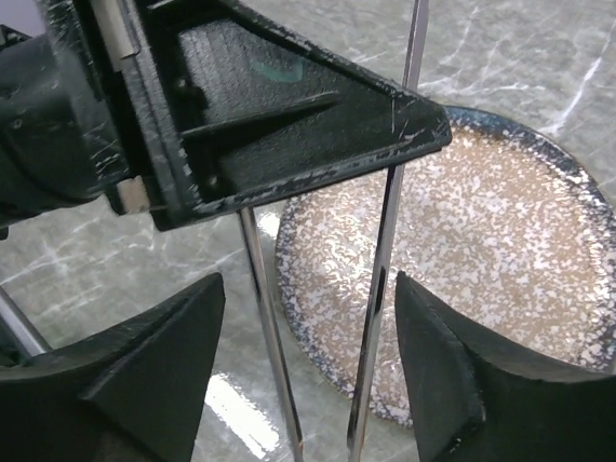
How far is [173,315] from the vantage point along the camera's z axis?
10.5 cm

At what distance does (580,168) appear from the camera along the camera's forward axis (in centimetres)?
34.2

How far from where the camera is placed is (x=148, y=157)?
0.403 feet

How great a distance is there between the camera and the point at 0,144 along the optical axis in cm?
13.5

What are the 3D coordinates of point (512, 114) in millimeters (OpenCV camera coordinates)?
(192, -109, 392)

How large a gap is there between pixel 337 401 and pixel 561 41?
0.40 meters

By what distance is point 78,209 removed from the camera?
1.358 feet

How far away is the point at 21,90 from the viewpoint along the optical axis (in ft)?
0.43

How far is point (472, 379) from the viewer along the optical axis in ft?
0.24

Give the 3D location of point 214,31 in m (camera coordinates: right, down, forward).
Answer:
(-0.028, -0.059, 0.126)

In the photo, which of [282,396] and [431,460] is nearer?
[431,460]

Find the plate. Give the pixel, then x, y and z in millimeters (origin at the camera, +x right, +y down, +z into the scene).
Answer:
(486, 225), at (149, -5, 349)

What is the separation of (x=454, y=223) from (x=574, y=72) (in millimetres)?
204

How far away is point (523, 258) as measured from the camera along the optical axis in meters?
0.34

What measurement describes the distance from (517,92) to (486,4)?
11.4 centimetres

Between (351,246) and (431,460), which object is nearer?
(431,460)

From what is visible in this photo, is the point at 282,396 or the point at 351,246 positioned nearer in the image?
the point at 282,396

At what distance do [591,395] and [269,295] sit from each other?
322 millimetres
